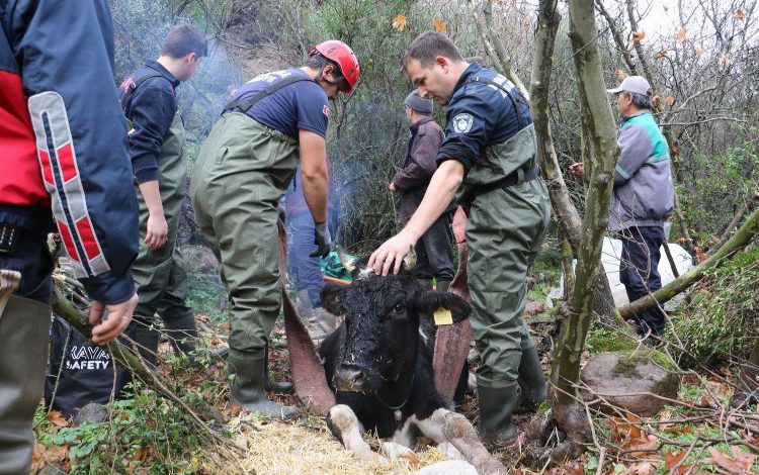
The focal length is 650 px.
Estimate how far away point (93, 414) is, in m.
4.227
